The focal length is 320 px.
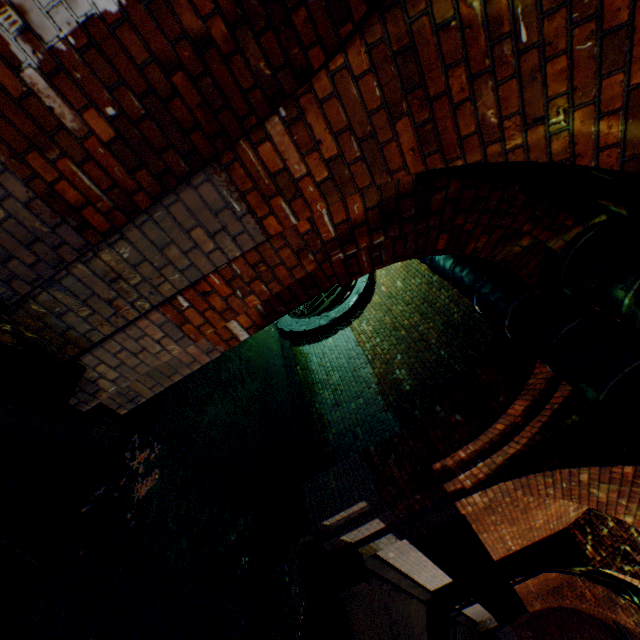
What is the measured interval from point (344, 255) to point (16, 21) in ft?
6.02

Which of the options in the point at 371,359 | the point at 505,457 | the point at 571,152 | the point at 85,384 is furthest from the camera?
the point at 371,359

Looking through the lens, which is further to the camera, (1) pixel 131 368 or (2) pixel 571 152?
(1) pixel 131 368

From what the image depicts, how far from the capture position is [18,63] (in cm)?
141

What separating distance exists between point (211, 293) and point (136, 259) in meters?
0.47

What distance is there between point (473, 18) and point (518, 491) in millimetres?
5285

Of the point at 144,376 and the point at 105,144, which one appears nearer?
the point at 105,144

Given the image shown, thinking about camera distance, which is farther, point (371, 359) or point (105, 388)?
point (371, 359)

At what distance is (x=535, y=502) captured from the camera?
5.79 metres

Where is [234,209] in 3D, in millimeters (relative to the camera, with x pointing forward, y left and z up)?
(1738, 464, 600)

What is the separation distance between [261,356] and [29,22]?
6.74 m

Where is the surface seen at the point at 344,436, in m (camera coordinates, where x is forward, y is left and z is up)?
(6.05, -0.46, -2.20)

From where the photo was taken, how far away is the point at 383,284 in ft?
26.9

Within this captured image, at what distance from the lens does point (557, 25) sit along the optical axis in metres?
1.28

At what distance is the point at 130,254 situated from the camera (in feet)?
5.77

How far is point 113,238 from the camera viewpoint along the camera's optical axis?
1.70 metres

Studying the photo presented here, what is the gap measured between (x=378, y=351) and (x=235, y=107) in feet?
19.4

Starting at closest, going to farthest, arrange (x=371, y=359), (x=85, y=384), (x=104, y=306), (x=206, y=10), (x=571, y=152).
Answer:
(x=206, y=10), (x=571, y=152), (x=104, y=306), (x=85, y=384), (x=371, y=359)

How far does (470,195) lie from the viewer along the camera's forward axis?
6.87 feet

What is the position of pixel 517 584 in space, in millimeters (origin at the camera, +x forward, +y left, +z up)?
(8984, -5545, -7426)

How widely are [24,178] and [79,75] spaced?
59 cm

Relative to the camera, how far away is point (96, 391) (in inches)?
90.4

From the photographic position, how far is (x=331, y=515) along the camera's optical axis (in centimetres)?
447
